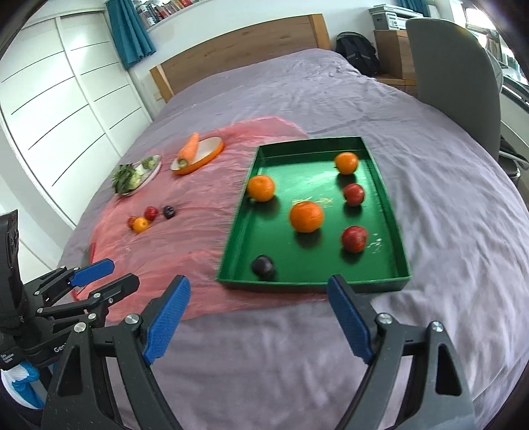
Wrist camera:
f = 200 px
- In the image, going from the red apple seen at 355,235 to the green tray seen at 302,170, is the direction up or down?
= up
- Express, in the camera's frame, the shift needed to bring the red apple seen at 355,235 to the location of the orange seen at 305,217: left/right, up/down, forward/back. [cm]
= left 5.4 / up 2.1 / forward 3.0
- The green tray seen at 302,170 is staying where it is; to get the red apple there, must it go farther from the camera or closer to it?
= farther
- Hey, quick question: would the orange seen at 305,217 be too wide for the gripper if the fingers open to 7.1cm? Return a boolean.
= false
